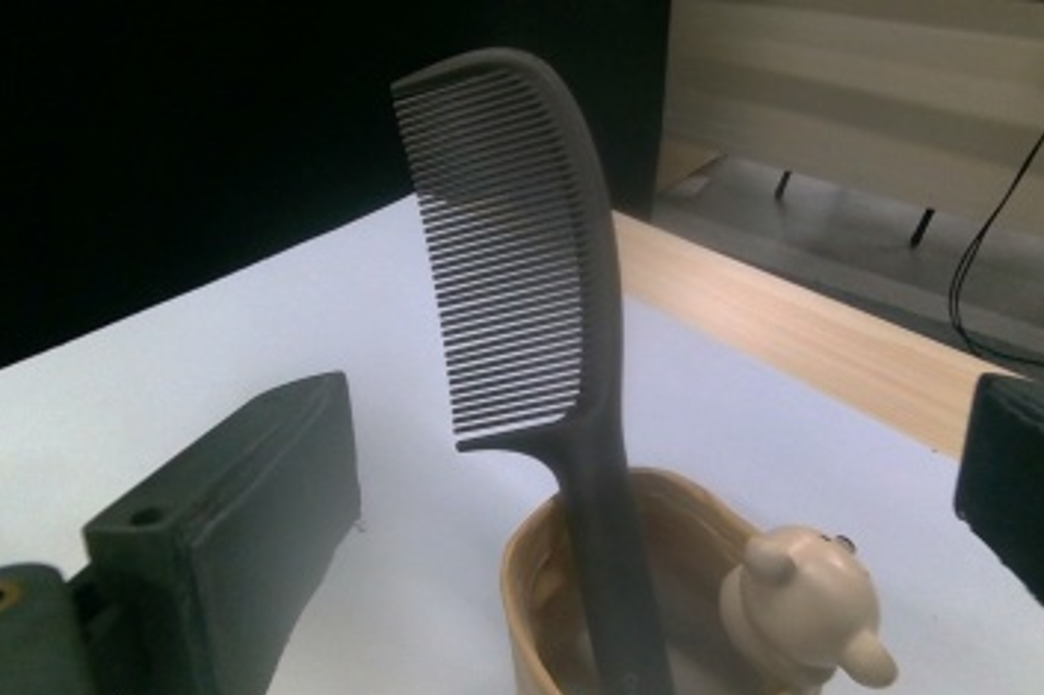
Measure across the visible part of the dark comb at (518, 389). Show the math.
Physical span ≈ 4.7 cm
Endpoints: (450, 402), (622, 371)
Span in pixels = √((622 − 450)² + (402 − 371)²) = 175 px
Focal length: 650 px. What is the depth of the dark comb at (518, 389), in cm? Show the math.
Depth = focal length × physical span / span in pixels = 650 × 4.7 / 175 = 17.5 cm
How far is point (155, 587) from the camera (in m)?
0.06
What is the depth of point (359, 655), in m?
0.22
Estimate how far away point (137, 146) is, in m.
0.59
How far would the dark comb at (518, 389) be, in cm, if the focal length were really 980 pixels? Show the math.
Depth = focal length × physical span / span in pixels = 980 × 4.7 / 175 = 26.3 cm
